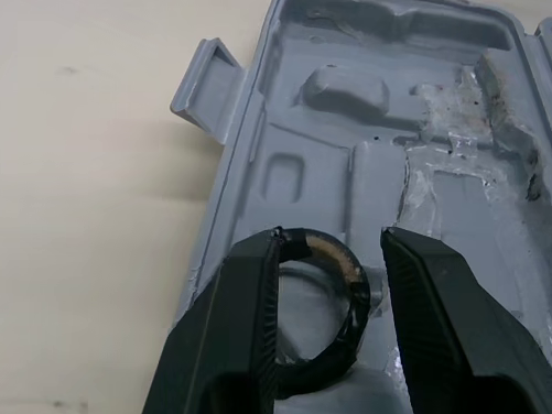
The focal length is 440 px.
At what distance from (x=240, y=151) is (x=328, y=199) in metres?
0.04

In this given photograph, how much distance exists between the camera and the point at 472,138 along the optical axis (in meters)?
0.18

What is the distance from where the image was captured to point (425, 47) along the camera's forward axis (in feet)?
0.70

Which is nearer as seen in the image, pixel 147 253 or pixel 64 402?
pixel 64 402

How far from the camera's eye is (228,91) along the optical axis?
154mm

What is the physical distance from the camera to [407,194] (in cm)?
15.1

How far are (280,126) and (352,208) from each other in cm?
4.6

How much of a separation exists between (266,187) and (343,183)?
0.03 meters

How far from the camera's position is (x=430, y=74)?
206mm

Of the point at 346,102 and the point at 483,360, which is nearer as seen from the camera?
the point at 483,360

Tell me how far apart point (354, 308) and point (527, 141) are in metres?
0.10

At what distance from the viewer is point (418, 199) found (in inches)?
5.96

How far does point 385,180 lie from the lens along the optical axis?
6.10 inches

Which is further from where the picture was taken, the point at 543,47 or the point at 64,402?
the point at 543,47

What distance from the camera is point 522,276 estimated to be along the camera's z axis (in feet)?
0.45

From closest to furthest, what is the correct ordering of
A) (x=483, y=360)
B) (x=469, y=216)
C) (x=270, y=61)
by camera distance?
(x=483, y=360) < (x=469, y=216) < (x=270, y=61)

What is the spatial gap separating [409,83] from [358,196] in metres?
0.08

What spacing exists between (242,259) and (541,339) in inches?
4.00

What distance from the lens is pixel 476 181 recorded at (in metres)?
0.16

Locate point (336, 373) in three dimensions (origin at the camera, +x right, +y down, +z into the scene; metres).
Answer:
(0.015, 0.043, 0.109)

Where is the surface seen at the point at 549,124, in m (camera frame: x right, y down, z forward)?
(0.108, -0.033, 0.163)

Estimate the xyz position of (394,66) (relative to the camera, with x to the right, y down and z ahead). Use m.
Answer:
(0.058, -0.069, 0.207)

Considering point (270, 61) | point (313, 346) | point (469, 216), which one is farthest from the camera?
point (270, 61)
